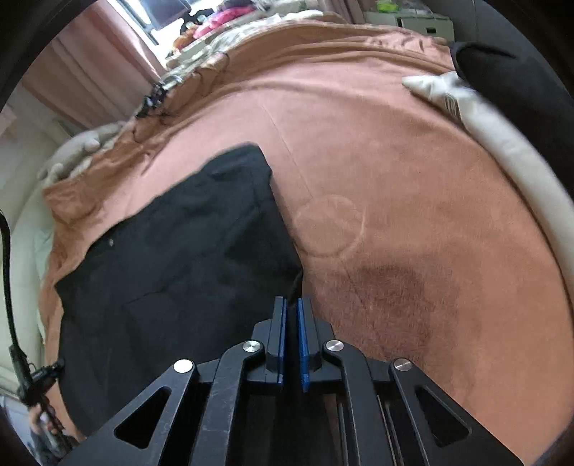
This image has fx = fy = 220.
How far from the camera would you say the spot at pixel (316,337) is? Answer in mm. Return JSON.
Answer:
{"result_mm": 80}
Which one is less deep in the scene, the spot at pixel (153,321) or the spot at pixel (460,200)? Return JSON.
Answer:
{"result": "spot at pixel (460,200)"}
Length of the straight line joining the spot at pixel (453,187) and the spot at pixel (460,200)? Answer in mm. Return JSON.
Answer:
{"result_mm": 12}
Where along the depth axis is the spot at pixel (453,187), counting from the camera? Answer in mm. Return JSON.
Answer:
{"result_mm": 126}
